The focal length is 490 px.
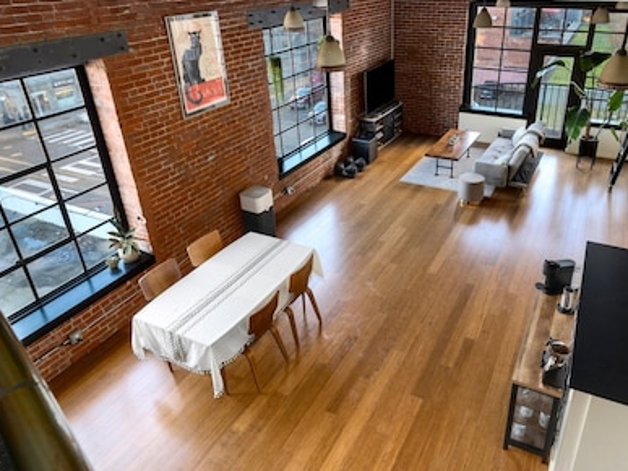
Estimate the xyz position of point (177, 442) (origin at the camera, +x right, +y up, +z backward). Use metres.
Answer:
(-0.96, -1.50, -3.94)

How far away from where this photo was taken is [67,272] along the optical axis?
4977 millimetres

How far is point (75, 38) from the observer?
393cm

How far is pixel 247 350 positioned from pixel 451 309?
209 centimetres

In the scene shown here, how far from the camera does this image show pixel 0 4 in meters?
3.54

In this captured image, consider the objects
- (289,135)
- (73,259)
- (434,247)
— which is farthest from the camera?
(289,135)

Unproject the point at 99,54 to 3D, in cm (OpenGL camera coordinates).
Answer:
(-168, 146, -410)

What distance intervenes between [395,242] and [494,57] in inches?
183

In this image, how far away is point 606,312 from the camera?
3.16 metres

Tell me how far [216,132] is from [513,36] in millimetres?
5804

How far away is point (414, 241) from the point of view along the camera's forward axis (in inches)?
241

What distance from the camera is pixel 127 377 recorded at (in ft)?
14.9

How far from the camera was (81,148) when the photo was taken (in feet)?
14.8

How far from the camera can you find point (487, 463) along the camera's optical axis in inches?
137

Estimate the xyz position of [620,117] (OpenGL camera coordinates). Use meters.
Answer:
(5.49, 2.09, -8.02)

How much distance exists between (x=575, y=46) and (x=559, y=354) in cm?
656

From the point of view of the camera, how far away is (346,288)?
17.6 feet

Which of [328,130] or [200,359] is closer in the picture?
[200,359]

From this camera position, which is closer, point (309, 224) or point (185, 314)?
point (185, 314)

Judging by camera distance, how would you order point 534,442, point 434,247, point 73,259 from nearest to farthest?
point 534,442
point 73,259
point 434,247

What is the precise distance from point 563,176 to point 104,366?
6838 millimetres

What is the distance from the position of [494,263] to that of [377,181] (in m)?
2.73

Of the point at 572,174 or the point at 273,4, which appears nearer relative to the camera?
the point at 273,4
